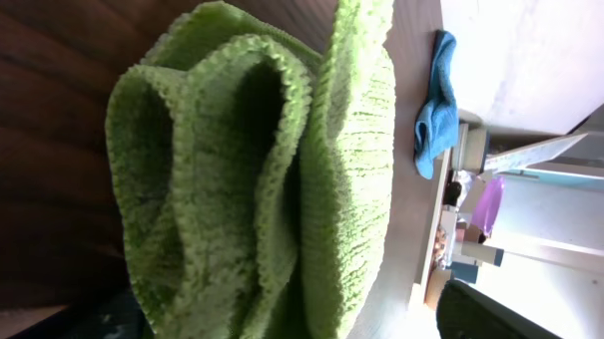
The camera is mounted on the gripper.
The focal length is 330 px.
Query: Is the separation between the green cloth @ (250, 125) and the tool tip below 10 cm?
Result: yes
